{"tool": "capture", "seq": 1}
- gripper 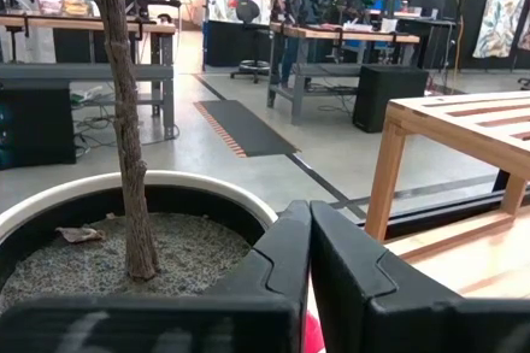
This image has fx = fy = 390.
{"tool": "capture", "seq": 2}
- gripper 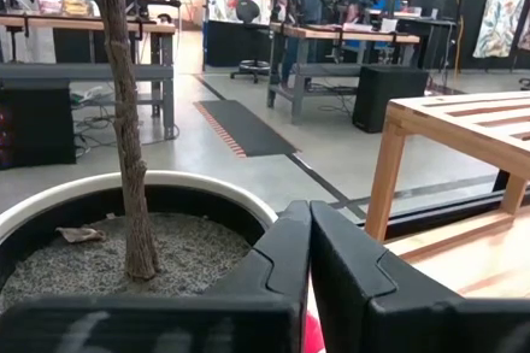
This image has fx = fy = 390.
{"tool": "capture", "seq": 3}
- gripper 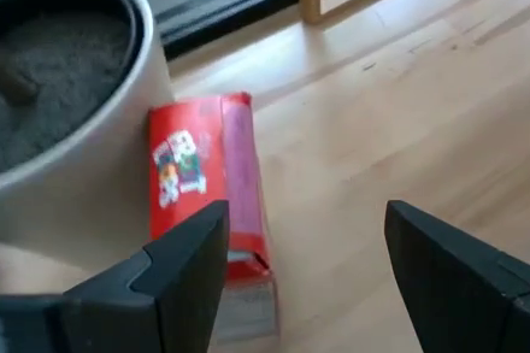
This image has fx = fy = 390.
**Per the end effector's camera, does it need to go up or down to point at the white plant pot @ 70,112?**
up

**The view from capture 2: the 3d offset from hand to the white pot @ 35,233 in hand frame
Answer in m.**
left by 0.178, down by 0.089, forward by 0.136

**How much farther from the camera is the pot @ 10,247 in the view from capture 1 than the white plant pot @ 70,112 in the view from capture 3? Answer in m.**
0.089

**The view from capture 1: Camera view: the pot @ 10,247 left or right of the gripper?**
left

